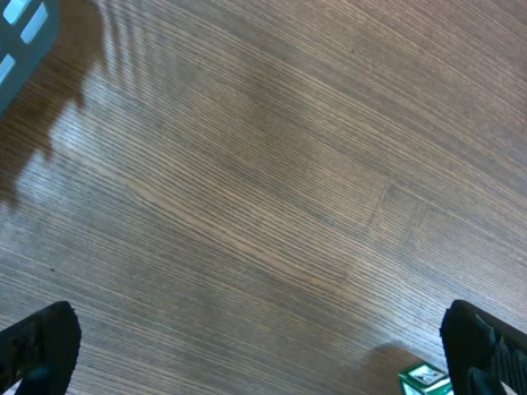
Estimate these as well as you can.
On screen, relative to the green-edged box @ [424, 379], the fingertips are higher.
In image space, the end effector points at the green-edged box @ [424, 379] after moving down.
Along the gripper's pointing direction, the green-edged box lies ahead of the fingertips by 11 cm.
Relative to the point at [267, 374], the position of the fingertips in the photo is higher.
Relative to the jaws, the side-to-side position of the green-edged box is 12 cm to the right.
